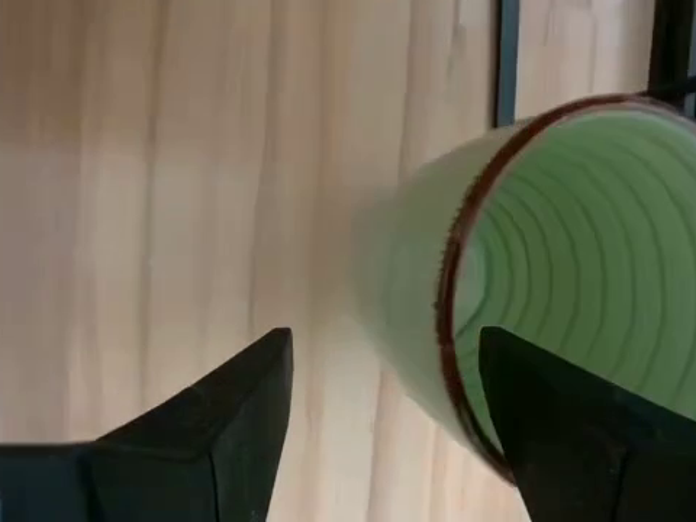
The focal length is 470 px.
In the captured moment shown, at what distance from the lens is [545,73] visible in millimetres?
219

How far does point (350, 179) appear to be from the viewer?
7.54 inches

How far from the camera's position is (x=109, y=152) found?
6.48 inches

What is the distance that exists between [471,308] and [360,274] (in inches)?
1.94

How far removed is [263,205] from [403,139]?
0.07 meters

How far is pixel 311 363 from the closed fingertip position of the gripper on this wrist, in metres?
0.09

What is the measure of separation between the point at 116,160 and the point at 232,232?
0.05 m

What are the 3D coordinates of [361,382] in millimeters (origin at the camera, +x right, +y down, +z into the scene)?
(6, 51, 196)

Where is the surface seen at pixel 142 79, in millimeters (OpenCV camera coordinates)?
(-74, -65, 167)

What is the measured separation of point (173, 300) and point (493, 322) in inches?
4.85

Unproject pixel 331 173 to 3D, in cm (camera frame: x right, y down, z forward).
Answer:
(-0.7, -3.5, 18.9)

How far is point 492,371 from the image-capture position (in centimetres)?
9.8

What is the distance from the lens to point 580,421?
68mm

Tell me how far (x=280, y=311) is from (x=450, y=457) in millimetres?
103

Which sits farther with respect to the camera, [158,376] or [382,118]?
[382,118]

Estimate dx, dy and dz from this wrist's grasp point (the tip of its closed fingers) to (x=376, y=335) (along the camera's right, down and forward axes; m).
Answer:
(0.002, 0.013, 0.089)

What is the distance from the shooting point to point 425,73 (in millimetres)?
202

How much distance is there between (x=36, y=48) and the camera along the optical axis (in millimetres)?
157

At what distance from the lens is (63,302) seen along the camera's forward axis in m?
0.16

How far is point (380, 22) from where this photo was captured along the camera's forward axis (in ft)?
0.64

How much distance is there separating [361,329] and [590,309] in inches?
3.43

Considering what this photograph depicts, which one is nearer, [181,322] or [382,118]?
[181,322]

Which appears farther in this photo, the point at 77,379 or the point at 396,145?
the point at 396,145

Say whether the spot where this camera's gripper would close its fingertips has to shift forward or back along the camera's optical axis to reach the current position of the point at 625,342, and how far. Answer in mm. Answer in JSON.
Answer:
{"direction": "forward", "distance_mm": 25}

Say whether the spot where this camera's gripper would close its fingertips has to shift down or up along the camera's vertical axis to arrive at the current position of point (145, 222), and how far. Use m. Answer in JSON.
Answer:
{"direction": "up", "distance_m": 0.033}
